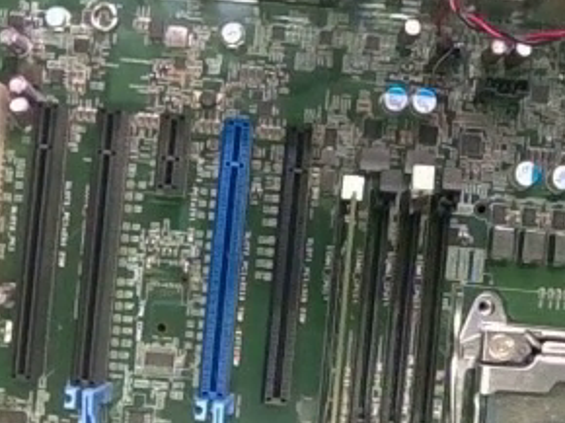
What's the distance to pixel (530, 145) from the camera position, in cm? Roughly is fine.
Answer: About 26 cm
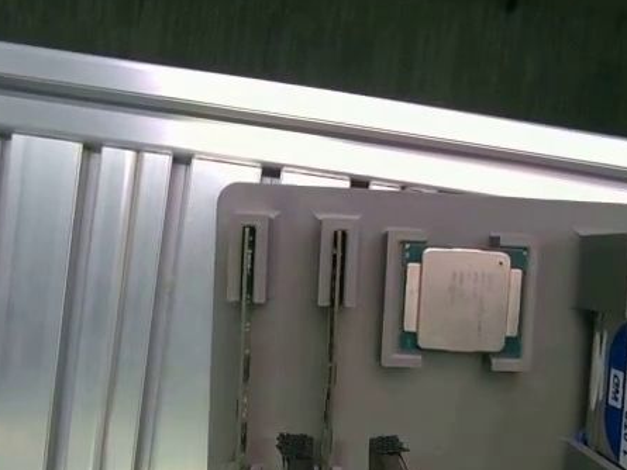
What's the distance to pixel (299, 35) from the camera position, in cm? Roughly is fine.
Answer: About 111 cm
